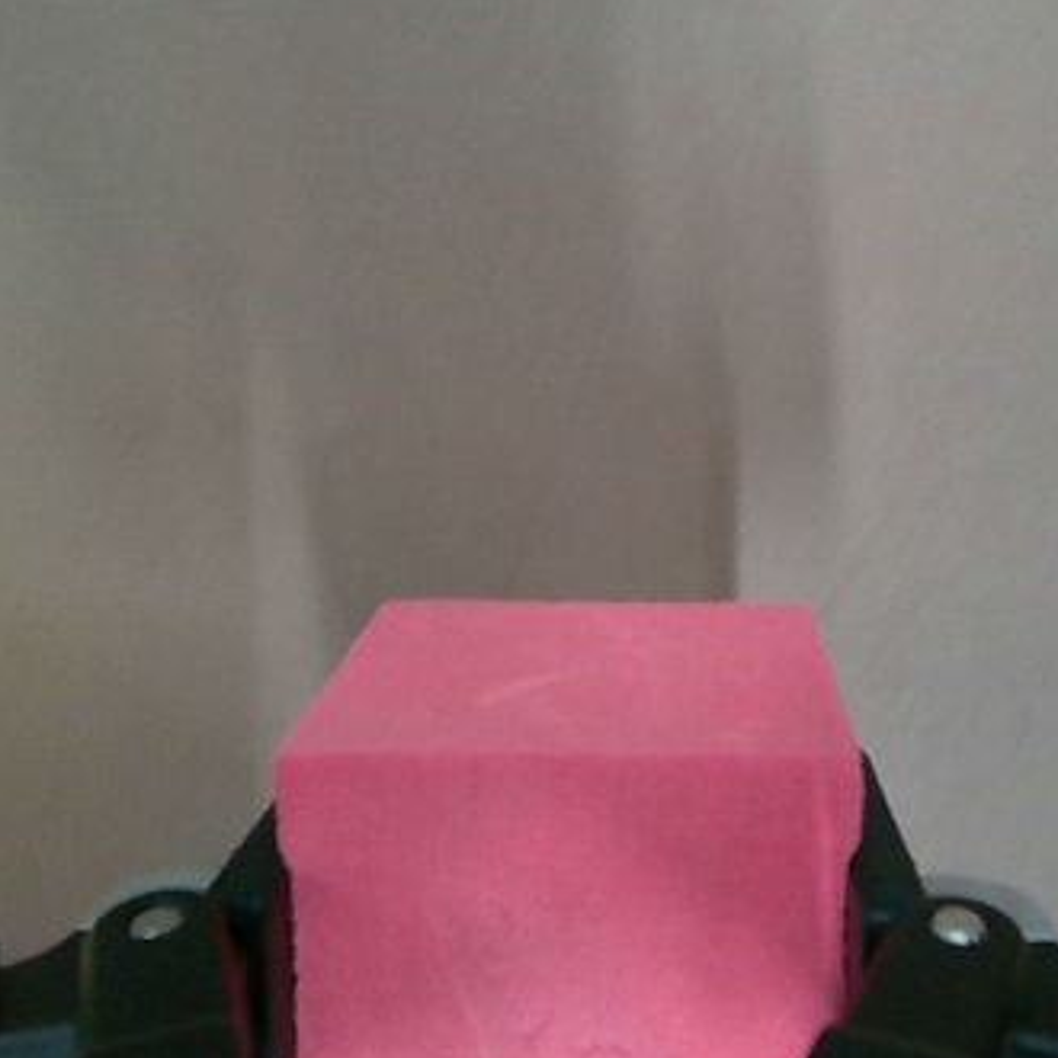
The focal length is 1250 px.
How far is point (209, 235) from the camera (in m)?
0.212
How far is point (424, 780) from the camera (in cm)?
12.2
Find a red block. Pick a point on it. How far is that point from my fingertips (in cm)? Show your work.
Where the fingertips would meet: at (589, 861), depth ~ 16.4 cm
Red block: at (569, 819), depth ~ 12.2 cm
Forward = object depth - fingertip depth = 12.2 - 16.4 = -4.2 cm
Right of the fingertips ~ 0.1 cm
Down from the fingertips ~ -2.0 cm
Distance = sqrt(forward**2 + right**2 + down**2) = sqrt((-4.2)**2 + 0.1**2 + (-2.0)**2) = 4.7 cm
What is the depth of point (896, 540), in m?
0.217
